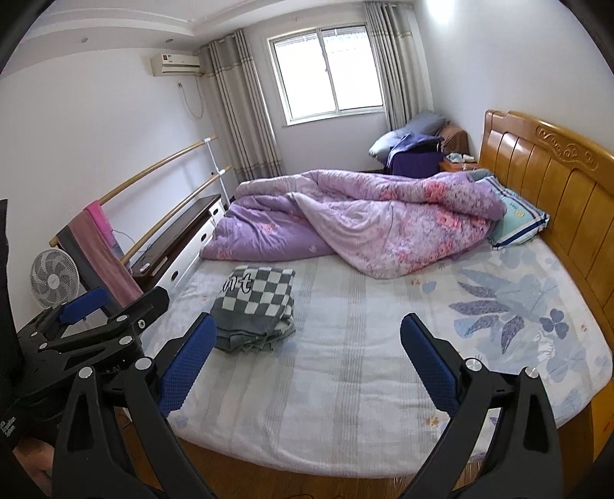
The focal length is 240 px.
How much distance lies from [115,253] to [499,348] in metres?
2.179

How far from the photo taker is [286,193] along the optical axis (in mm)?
1568

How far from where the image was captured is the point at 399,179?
130.1 cm

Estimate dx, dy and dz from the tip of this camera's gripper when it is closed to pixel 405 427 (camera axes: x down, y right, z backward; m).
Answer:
(0.427, 0.254, -0.320)

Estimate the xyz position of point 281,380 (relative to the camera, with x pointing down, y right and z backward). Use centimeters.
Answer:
(41.1, -8.5, -66.3)

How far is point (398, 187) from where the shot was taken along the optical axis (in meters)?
1.135

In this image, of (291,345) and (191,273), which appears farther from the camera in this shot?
(191,273)

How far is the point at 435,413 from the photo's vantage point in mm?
451

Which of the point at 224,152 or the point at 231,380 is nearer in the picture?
the point at 231,380

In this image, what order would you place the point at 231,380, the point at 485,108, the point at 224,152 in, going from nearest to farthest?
the point at 231,380, the point at 485,108, the point at 224,152

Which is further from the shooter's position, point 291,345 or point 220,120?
point 220,120

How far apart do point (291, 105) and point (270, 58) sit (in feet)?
2.768

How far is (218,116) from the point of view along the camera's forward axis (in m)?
3.061

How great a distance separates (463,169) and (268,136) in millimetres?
2643

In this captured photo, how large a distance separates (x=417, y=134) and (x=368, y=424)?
2608mm

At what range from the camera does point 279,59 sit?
104.14 inches

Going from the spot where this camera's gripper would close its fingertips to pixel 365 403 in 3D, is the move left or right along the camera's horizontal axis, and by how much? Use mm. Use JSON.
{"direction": "right", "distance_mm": 158}

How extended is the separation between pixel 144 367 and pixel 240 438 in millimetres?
670

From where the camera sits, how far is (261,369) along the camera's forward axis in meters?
0.703

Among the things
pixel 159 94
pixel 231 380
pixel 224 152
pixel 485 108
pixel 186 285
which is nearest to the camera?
pixel 231 380

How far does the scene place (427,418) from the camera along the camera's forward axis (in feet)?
1.466

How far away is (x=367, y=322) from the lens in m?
0.778

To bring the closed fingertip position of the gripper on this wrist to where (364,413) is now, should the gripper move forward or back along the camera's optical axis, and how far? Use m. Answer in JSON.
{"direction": "forward", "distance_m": 0.388}

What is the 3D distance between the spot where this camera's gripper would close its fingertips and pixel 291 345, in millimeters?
704

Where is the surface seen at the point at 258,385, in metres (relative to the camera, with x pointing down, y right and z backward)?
(0.434, -0.158, -0.654)

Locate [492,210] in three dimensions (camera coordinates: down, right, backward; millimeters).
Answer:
(-178, 835, -816)

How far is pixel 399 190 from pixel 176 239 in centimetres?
189.9
